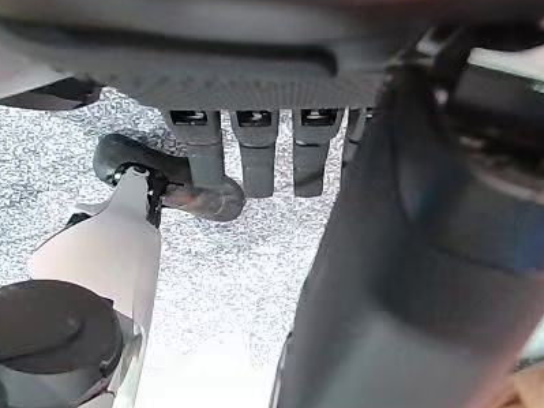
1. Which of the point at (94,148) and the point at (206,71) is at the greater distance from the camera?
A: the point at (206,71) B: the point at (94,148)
B
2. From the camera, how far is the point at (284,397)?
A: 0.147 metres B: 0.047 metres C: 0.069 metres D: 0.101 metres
C
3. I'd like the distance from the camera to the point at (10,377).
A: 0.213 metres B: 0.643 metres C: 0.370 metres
A
